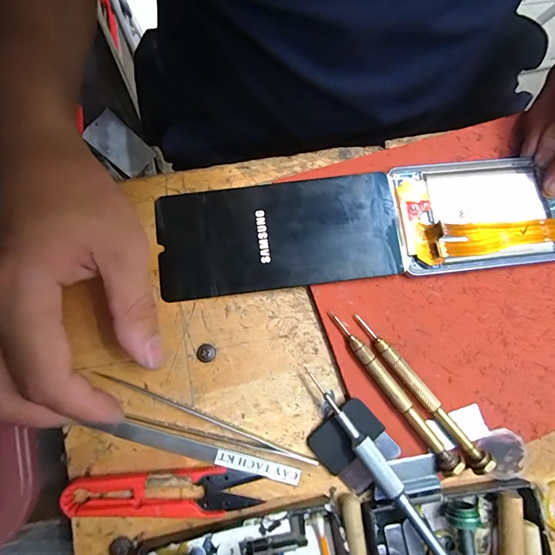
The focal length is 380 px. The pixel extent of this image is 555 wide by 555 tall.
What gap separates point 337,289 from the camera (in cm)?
23.8

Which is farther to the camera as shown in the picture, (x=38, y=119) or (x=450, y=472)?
(x=450, y=472)

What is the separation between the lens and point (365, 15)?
252 mm

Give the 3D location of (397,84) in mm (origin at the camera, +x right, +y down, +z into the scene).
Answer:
(97, -155, 307)

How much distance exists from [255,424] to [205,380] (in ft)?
0.13

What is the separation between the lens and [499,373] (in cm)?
23.7

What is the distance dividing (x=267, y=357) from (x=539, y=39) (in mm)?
453

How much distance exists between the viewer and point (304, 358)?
233mm

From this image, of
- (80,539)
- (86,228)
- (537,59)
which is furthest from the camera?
(537,59)

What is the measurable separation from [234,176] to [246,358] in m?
0.12

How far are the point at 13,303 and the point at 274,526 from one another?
6.77 inches

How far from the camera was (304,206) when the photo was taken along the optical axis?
24.4 centimetres

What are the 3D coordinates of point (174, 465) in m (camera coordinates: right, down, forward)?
(-0.057, 0.105, 0.213)

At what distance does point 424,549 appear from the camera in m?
0.21

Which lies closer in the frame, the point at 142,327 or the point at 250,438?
the point at 142,327

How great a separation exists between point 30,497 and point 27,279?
6.27 inches

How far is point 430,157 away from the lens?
259 millimetres

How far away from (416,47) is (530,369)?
238 millimetres

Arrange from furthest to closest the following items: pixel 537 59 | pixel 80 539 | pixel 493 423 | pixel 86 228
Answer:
pixel 537 59, pixel 493 423, pixel 80 539, pixel 86 228

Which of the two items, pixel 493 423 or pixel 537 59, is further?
pixel 537 59

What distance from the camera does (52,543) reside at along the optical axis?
0.27 metres

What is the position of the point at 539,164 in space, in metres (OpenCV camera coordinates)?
(0.178, -0.077, 0.259)

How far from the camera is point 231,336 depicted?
23.1cm
